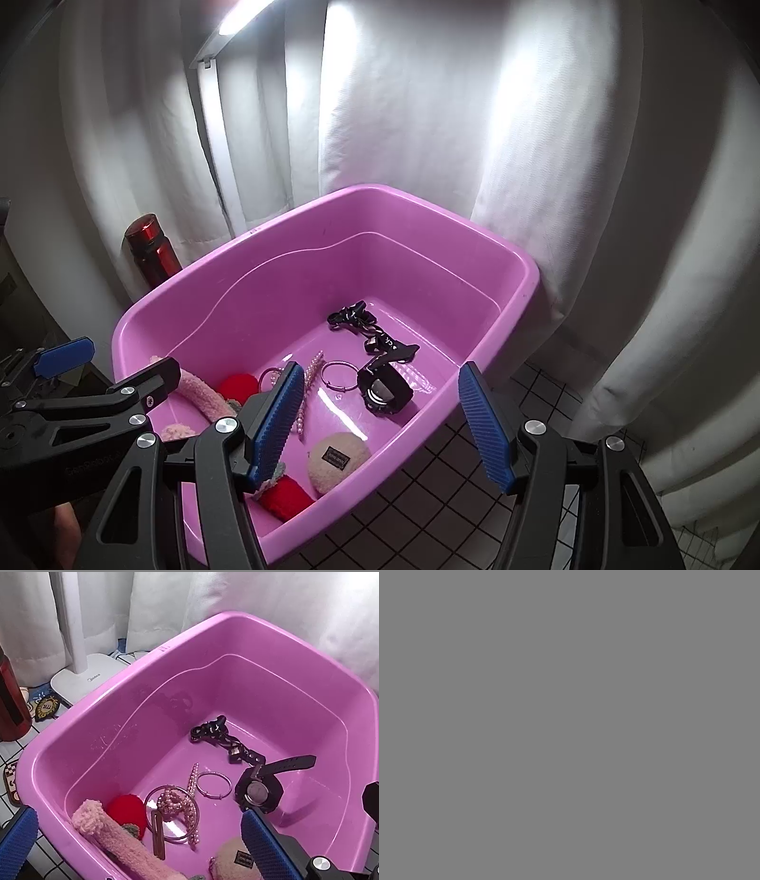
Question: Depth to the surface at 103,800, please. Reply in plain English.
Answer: The surface at 103,800 sits 27.3 cm from the camera.

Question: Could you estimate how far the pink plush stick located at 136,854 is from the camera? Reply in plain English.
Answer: Along the camera's viewing axis, the pink plush stick located at 136,854 is 25.7 cm out.

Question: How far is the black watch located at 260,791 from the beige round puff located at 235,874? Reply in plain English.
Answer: Taking depth into account, the black watch located at 260,791 and the beige round puff located at 235,874 are 12.4 cm apart.

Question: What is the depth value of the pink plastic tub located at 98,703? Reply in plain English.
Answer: Seen from the camera, the pink plastic tub located at 98,703 lies at a depth of 19.5 cm.

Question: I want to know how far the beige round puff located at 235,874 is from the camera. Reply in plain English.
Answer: Along the camera's viewing axis, the beige round puff located at 235,874 is 25.3 cm out.

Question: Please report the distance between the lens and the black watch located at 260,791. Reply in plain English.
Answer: Seen from the camera, the black watch located at 260,791 lies at a depth of 34.3 cm.

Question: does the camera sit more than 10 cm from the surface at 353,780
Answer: Yes

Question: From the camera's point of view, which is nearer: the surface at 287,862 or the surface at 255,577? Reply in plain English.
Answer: Between the surface at 287,862 and the surface at 255,577, the lens is nearest to the surface at 287,862.

